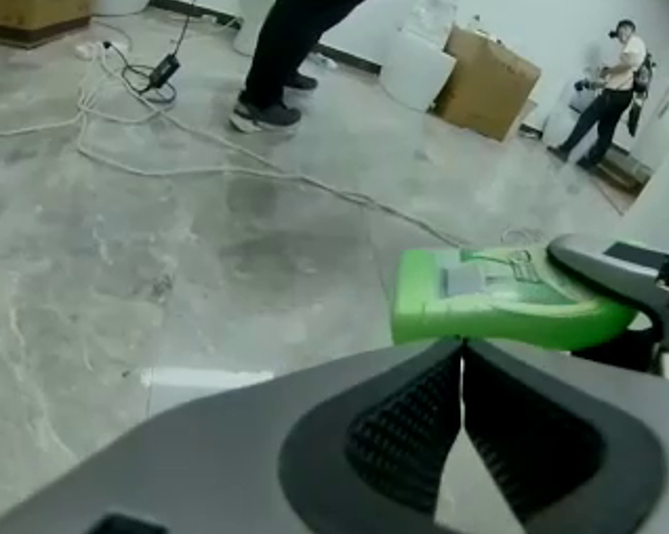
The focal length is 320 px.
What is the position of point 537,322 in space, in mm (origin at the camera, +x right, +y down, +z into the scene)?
(105, 36, 151)

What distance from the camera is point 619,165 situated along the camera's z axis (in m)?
2.52

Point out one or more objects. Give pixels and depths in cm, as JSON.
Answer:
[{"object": "bottle", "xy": [491, 297], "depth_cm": 16.7}]

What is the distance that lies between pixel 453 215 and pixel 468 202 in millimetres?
169

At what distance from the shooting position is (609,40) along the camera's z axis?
77.23 inches

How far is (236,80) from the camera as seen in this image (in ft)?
4.46

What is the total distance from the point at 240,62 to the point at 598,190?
2.89 metres

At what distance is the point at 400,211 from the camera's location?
95.9 cm

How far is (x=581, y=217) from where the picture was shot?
4.665ft

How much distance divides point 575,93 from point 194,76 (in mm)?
3476

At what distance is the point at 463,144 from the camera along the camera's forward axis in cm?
169.9

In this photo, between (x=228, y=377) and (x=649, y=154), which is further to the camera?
(x=649, y=154)

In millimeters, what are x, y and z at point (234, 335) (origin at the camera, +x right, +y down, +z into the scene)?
(-165, 113, 565)

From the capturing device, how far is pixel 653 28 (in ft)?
5.74

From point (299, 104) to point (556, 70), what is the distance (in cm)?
282.7

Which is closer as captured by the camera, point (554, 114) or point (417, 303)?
point (417, 303)

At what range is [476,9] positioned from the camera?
1.93 m

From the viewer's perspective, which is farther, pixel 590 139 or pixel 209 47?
pixel 590 139
